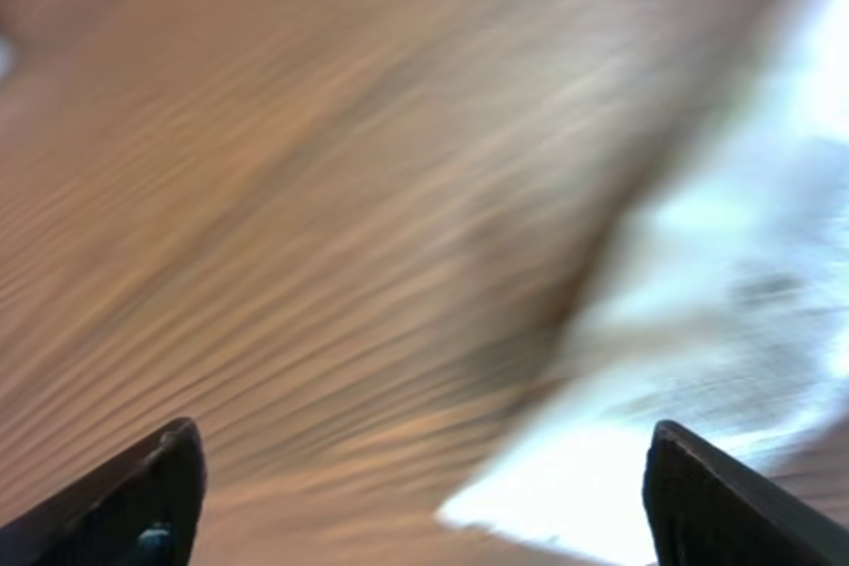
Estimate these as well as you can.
Q1. I want to know how far the white packet at (753,276) is from the camera.
Options: 119 mm | 175 mm
A1. 175 mm

Q2. What is the lateral distance, with direction, from the gripper tips to the white packet at (753,276)?
Options: left by 99 mm | right by 99 mm
A2. right by 99 mm

